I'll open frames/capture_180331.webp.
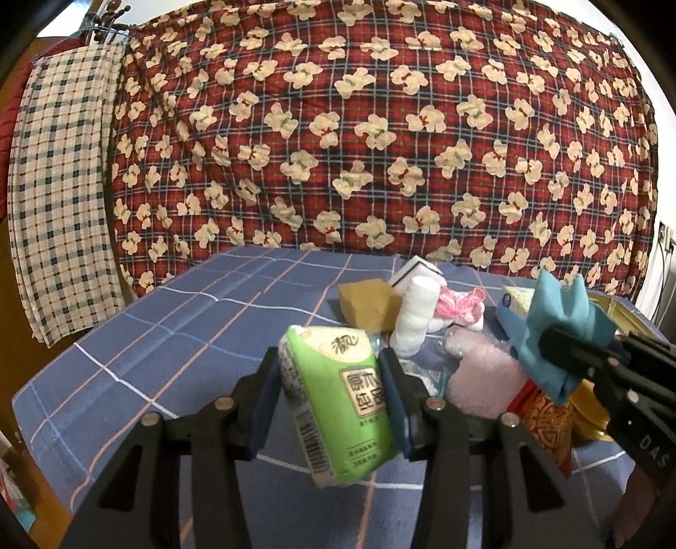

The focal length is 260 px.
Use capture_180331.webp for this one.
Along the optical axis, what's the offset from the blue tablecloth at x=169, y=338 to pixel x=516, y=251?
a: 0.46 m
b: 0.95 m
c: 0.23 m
c
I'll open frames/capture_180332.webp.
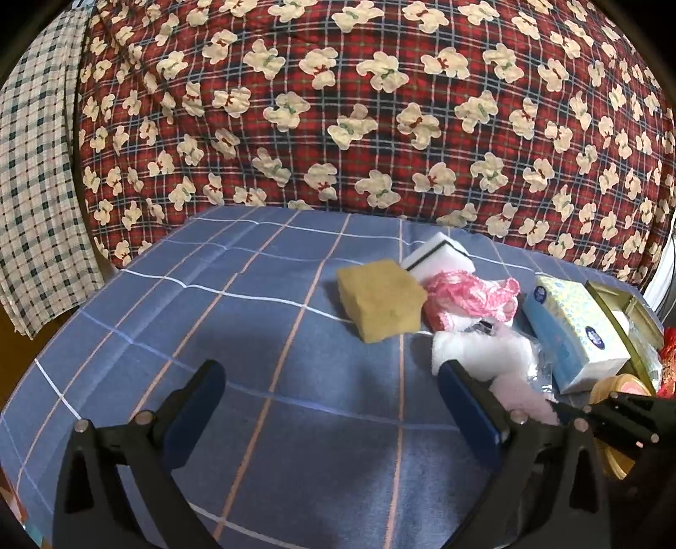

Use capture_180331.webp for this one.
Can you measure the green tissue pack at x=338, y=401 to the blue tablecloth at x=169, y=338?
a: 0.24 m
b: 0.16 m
a
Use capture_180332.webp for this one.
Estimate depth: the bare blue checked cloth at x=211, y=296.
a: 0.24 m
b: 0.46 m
a
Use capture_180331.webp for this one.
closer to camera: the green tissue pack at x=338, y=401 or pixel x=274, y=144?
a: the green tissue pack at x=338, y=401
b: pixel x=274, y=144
a
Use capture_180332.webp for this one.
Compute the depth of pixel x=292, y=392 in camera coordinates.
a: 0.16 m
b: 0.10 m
a
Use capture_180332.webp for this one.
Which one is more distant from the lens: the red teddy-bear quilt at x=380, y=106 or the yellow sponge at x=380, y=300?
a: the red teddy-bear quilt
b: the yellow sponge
a
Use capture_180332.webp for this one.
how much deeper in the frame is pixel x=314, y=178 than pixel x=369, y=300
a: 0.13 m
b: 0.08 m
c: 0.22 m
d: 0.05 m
c
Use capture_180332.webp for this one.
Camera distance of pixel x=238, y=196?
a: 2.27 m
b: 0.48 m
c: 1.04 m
b
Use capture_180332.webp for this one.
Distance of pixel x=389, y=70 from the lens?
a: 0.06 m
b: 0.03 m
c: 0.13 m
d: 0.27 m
d
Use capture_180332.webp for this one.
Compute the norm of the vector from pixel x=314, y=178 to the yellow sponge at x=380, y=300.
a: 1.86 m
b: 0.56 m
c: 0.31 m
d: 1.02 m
c
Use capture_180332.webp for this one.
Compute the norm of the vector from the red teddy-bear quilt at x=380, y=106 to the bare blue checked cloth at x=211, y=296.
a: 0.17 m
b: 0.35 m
b
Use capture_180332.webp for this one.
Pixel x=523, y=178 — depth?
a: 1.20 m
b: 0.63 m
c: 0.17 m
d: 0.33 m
d
